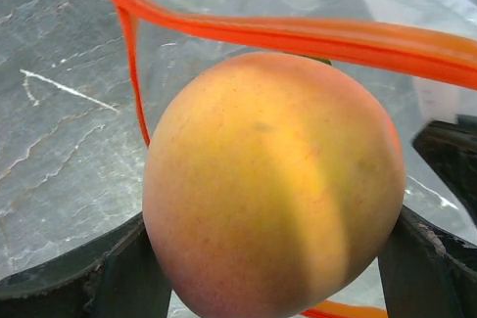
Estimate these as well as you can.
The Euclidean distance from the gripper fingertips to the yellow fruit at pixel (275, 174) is 63 millimetres.
